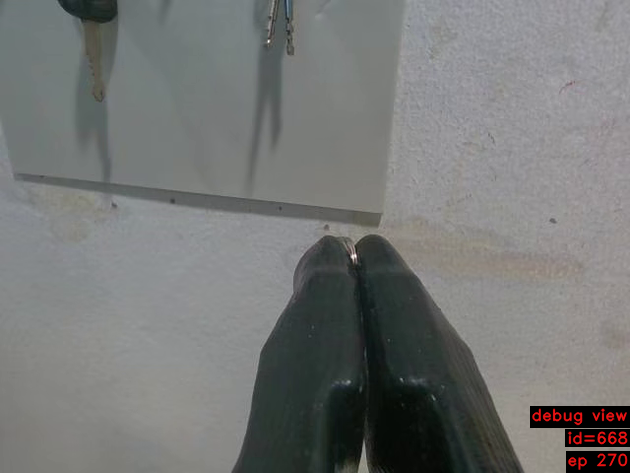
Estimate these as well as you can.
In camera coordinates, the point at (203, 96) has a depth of 24.6 centimeters.
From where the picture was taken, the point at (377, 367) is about 6.1 centimeters away.
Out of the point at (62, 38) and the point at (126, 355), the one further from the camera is the point at (126, 355).
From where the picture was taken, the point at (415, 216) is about 24.3 centimeters away.
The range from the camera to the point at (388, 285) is 7.2 centimeters.
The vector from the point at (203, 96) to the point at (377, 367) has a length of 22.6 centimeters.
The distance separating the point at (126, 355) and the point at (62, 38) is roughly 25.3 centimeters.
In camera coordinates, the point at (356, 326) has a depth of 6.6 centimeters.
